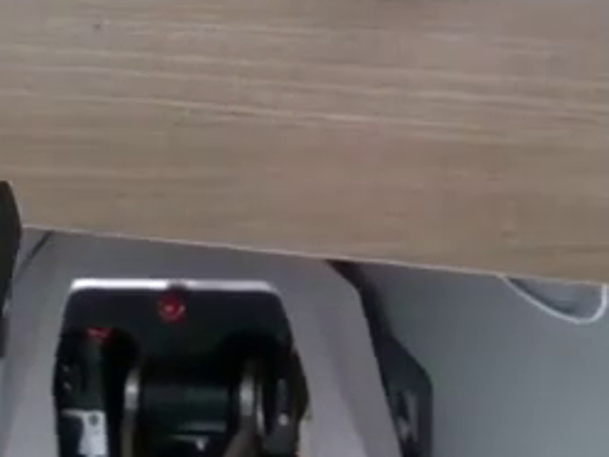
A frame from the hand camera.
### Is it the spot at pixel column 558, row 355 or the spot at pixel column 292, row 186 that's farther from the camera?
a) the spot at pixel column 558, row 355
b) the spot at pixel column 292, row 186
a)

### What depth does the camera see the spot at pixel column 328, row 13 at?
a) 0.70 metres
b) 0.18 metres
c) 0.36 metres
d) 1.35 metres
c)

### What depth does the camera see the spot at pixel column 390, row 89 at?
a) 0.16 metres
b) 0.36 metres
b)

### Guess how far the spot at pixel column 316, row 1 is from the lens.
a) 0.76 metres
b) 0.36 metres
b)

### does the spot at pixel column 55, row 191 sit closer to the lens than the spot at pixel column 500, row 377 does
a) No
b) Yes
b)

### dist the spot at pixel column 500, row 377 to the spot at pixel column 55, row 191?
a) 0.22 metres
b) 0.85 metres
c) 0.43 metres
b)

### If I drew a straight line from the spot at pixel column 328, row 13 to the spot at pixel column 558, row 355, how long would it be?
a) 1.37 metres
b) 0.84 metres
b)

